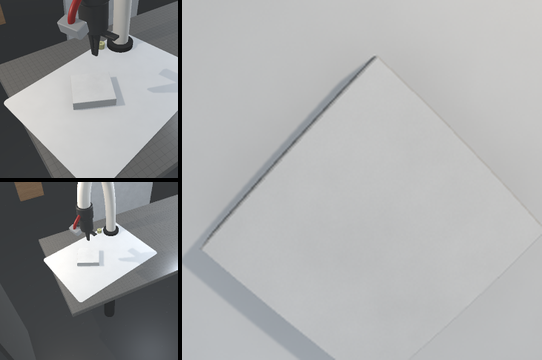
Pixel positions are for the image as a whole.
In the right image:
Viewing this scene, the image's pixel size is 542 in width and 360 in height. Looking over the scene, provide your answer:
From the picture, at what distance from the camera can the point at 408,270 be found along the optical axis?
220mm

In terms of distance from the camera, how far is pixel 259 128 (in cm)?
23.0

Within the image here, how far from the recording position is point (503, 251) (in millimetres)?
221

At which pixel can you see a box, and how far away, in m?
(374, 226), 0.215 m

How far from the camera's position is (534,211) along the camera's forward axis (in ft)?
0.806

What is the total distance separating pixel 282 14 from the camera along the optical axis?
21.9 centimetres

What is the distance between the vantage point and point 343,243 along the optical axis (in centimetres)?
21.6

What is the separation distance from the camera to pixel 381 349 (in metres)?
0.228

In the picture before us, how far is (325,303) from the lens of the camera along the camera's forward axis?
22.1 cm
